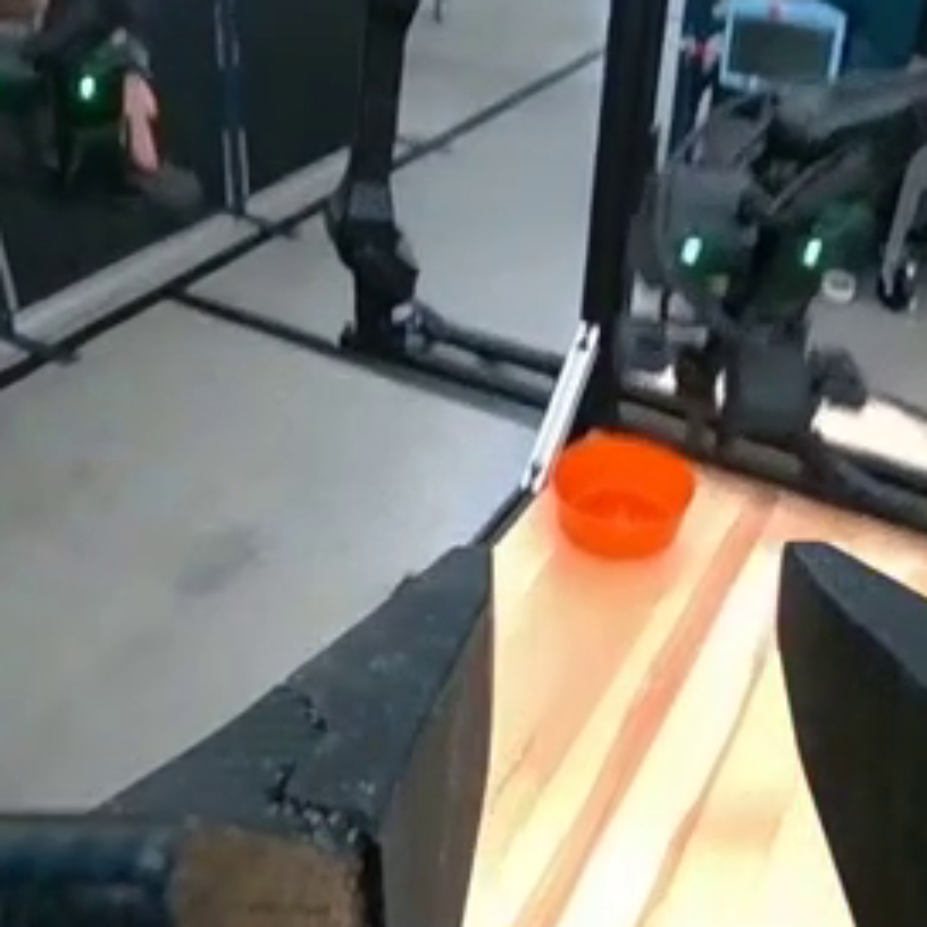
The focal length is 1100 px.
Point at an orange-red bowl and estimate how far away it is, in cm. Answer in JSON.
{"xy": [625, 478], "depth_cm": 90.5}
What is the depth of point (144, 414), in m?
2.36
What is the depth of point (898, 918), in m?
0.08
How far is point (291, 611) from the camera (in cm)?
189.7
